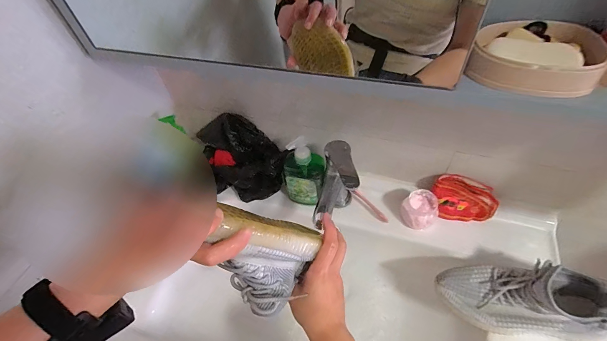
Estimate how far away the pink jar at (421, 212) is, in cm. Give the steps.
Edges: (418, 189), (418, 230)
Real span ≈ 8.0 cm
Span in the image = 230 − 189 = 41 px
Focal length ≈ 300 px
Distance from the camera = focal length × real span / span in the image = 300 × 8.0 / 41 = 58.5 cm
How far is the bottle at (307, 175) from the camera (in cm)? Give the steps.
Edges: (302, 136), (295, 202)
Real span ≈ 12.9 cm
Span in the image = √((302 − 295)² + (202 − 136)²) = 66 px
Distance from the camera = focal length × real span / span in the image = 300 × 12.9 / 66 = 58.6 cm
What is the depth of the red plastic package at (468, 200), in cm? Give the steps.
Edges: (430, 190), (492, 190)
Real span ≈ 11.8 cm
Span in the image = 492 − 430 = 62 px
Distance from the camera = focal length × real span / span in the image = 300 × 11.8 / 62 = 57.1 cm
